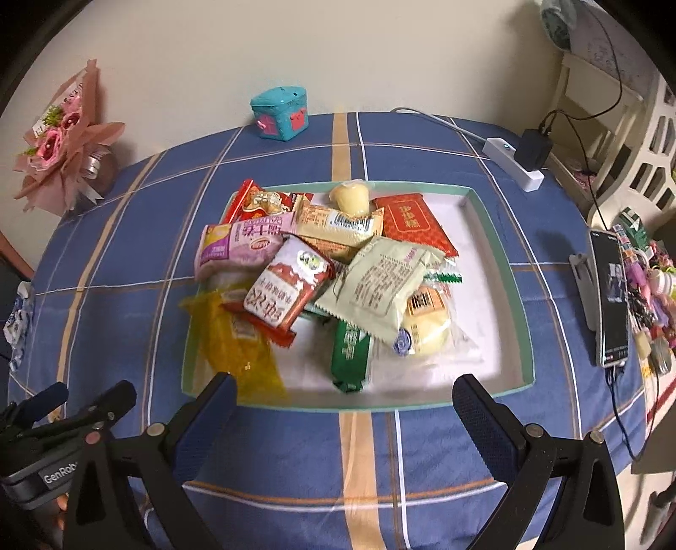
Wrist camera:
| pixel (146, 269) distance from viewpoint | 27.3 cm |
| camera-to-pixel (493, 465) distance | 6.4 cm |
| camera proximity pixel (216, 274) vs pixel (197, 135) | pixel (216, 274) |
